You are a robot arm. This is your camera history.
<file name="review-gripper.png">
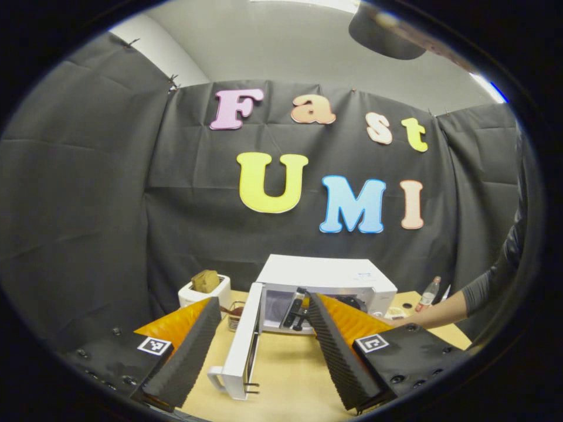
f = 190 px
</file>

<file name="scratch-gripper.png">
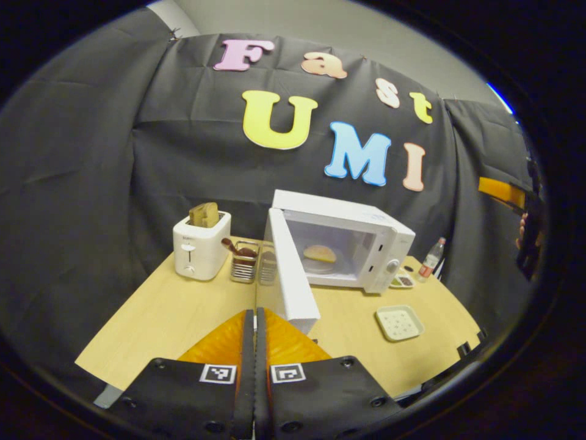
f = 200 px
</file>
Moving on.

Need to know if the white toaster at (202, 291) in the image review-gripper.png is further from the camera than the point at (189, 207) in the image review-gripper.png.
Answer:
No
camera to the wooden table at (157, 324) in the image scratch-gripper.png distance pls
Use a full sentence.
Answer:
From the lens, the wooden table at (157, 324) in the image scratch-gripper.png is about 0.301 m away.
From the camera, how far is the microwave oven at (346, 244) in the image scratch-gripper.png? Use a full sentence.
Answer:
Along the camera's viewing axis, the microwave oven at (346, 244) in the image scratch-gripper.png is 0.748 m out.
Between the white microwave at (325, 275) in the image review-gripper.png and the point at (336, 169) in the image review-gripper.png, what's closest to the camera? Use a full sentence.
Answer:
Of the white microwave at (325, 275) in the image review-gripper.png and the point at (336, 169) in the image review-gripper.png, the shallower in depth is the white microwave at (325, 275) in the image review-gripper.png.
